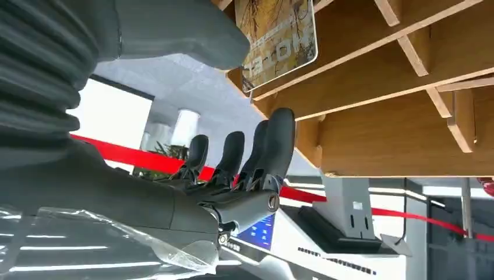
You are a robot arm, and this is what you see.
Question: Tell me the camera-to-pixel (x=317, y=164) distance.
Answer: 8 inches

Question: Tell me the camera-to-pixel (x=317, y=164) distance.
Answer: 8 inches

